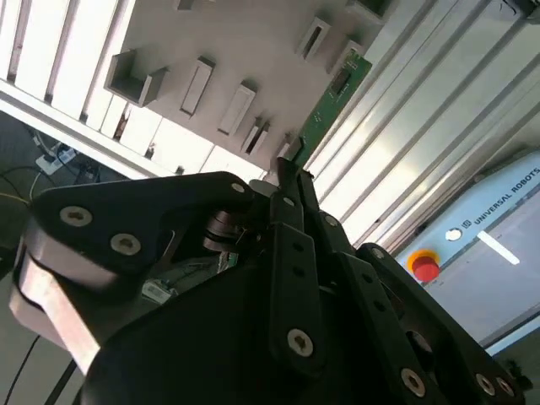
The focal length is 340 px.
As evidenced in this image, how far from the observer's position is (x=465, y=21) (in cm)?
30.1

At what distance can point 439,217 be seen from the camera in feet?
1.240

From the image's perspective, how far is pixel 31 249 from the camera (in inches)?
2.81

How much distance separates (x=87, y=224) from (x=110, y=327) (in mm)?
23

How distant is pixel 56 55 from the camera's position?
0.335m

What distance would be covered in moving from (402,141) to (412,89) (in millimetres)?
54

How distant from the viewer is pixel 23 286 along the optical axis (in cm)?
7.8

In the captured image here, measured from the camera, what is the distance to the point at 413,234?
1.352 feet

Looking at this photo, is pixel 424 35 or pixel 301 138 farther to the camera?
pixel 424 35

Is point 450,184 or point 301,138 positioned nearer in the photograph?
point 301,138

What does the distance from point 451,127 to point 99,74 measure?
14.66 inches

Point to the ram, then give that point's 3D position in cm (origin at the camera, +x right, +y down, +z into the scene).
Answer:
[329,100], at (3.0, -4.9, 16.4)

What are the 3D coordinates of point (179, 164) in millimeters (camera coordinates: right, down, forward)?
(-105, -42, 391)

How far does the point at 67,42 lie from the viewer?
0.329m

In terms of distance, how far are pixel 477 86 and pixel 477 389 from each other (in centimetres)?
33.4

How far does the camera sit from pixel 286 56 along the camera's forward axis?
1.040 feet

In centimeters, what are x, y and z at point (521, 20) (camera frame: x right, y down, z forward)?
(22.7, -16.1, 29.7)

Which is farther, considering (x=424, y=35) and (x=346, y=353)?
(x=424, y=35)
